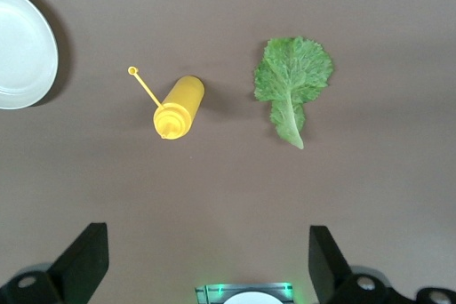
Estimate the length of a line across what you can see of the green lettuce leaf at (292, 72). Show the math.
Physical size: about 13.8 cm
Edges: (273, 122), (306, 39)
Size in pixels = sqrt((306 - 273)^2 + (122 - 39)^2) = 89 px
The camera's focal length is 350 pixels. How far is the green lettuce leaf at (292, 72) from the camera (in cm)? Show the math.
Depth = focal length * physical size / size in pixels = 350 * 13.8 / 89 = 54.3 cm
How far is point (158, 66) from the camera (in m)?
0.55
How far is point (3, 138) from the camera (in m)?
0.60
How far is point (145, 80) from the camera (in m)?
0.56
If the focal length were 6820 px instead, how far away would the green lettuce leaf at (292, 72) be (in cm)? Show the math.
Depth = focal length * physical size / size in pixels = 6820 * 13.8 / 89 = 1057.5 cm
